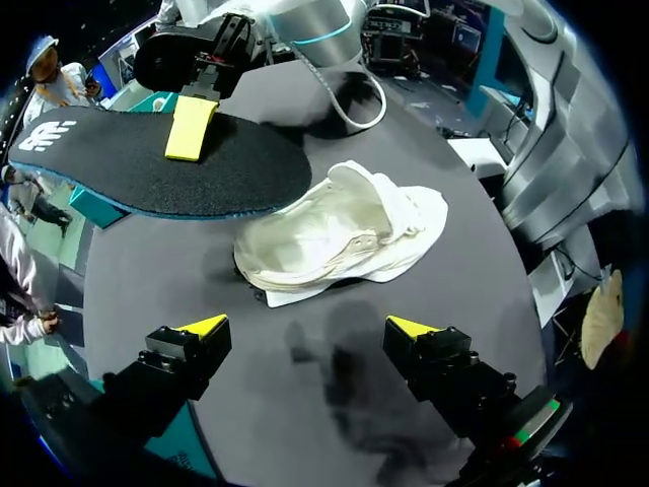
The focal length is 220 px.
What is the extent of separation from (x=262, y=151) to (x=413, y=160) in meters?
0.34

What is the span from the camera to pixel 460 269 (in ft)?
0.90

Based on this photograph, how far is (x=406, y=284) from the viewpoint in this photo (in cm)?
27.5

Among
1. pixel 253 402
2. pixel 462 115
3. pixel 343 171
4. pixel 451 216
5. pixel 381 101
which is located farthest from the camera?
pixel 462 115

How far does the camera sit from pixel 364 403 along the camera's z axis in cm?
21.3

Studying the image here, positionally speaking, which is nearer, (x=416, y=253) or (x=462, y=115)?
(x=416, y=253)

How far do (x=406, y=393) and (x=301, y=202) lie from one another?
27.7 centimetres

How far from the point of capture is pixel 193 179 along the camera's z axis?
0.326 feet

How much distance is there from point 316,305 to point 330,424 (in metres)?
0.17

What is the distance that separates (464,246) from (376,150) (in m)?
0.24

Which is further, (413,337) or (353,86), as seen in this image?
(353,86)

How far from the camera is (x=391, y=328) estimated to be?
10.1cm

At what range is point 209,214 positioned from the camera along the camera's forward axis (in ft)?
0.33

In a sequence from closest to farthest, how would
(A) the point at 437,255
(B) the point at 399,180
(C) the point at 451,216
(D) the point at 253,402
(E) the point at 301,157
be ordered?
(E) the point at 301,157
(D) the point at 253,402
(A) the point at 437,255
(C) the point at 451,216
(B) the point at 399,180

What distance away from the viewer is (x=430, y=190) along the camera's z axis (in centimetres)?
26.6

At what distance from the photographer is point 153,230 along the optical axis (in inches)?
13.40

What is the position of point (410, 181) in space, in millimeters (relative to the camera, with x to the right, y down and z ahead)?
(165, -111, 348)

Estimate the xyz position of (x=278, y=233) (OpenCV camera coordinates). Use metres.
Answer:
(-0.045, -0.010, 0.240)

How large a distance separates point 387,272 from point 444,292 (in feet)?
0.32

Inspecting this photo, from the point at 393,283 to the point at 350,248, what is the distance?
0.396ft

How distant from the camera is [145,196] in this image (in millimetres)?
80

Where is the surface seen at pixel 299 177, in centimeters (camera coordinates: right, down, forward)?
(-1.2, -4.5, 14.2)

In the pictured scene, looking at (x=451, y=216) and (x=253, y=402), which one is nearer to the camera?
(x=253, y=402)
